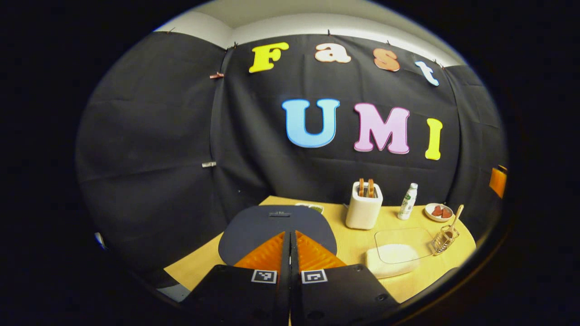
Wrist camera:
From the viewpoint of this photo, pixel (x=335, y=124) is 29.8 inches away.
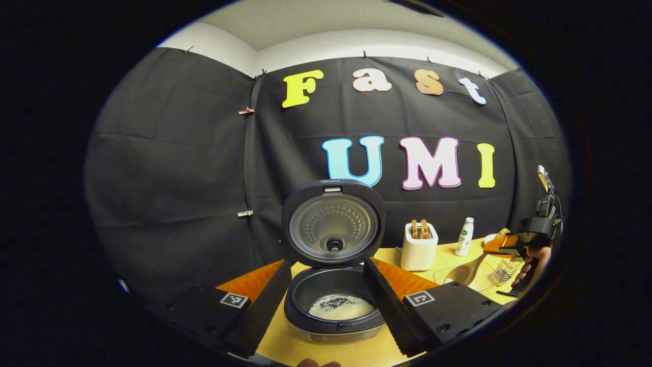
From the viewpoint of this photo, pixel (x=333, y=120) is 33.3 inches away.
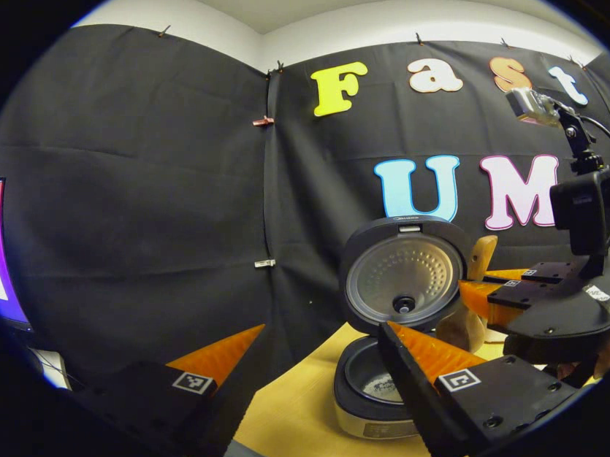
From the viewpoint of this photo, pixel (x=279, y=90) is 40.5 inches away.
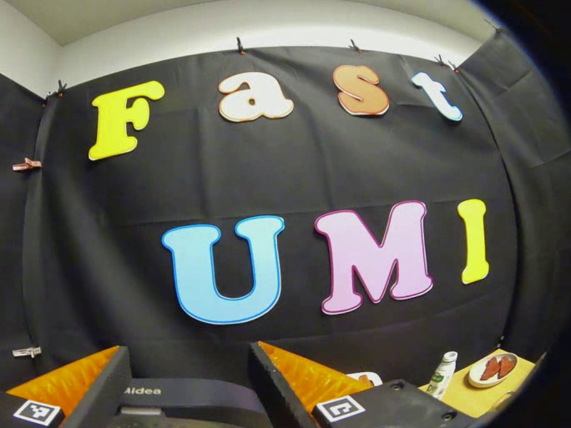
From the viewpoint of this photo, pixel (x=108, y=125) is 28.0 inches away.
